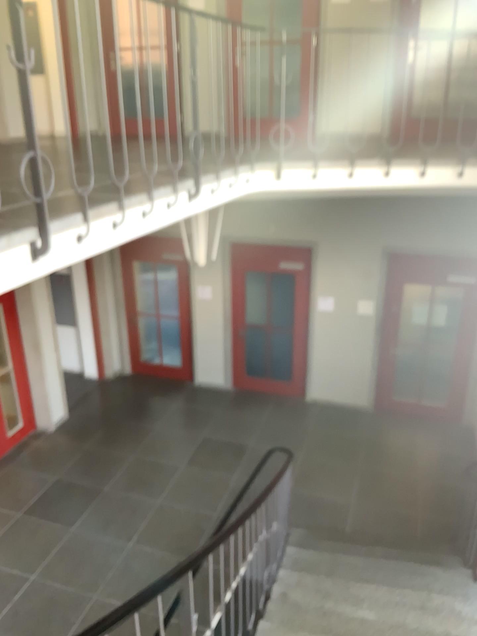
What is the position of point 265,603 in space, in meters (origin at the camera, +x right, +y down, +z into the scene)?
(0.18, 1.91, 3.60)

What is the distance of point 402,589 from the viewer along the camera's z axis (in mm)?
4074

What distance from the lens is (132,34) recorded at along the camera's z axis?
8.06 ft

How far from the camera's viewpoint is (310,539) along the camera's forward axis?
497cm

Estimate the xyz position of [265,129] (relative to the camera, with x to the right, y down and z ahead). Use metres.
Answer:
(0.19, -1.38, 3.99)

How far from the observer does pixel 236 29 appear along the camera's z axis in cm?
347

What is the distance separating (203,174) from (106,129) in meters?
1.36

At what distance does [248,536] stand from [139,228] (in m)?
1.79

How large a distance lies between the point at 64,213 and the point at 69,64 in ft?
1.97

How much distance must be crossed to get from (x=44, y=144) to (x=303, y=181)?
2.54 metres

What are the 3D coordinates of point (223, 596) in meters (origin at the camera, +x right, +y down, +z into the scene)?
(-0.07, 1.27, 2.45)

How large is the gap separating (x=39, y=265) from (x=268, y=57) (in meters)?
2.54

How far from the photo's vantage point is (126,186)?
290 cm

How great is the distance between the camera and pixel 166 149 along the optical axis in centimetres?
304

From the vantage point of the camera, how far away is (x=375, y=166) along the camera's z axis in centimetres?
429

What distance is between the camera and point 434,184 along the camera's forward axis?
4359 mm

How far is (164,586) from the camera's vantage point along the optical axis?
1.96 meters
